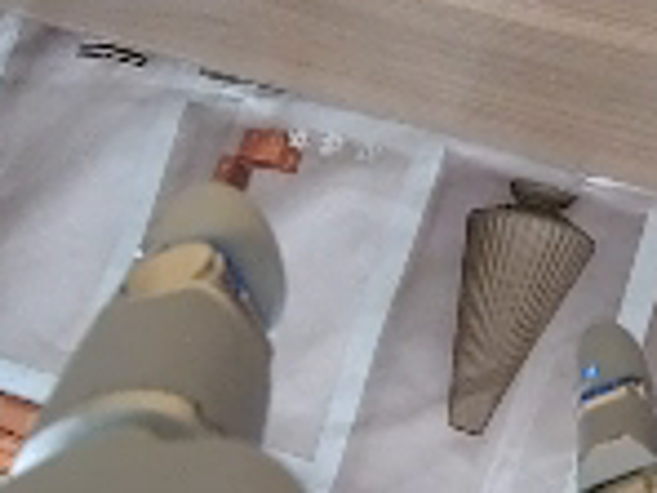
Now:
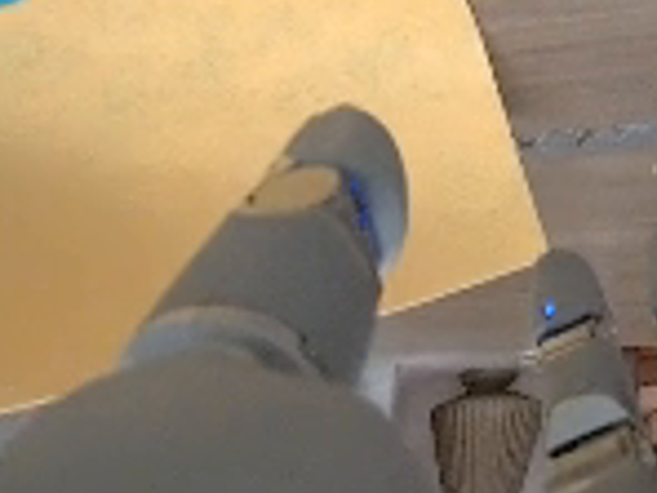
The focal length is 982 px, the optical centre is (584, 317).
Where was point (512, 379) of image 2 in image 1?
[568, 204]
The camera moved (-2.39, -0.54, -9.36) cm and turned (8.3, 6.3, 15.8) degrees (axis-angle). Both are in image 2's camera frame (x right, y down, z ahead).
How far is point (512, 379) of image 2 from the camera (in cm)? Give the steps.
Match in image 1: (568, 204)
Lens distortion: small, but non-square pixels can throw off triangulation
Estimated depth ≈ 61.9 cm
